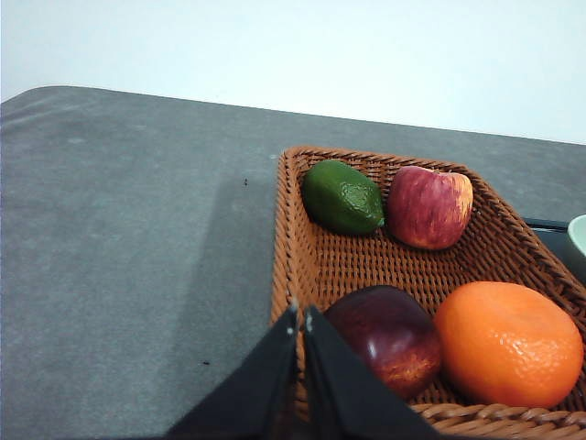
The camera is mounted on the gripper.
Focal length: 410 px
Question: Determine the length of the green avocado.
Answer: 82mm

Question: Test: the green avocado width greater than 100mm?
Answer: No

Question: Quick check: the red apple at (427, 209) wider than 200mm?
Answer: No

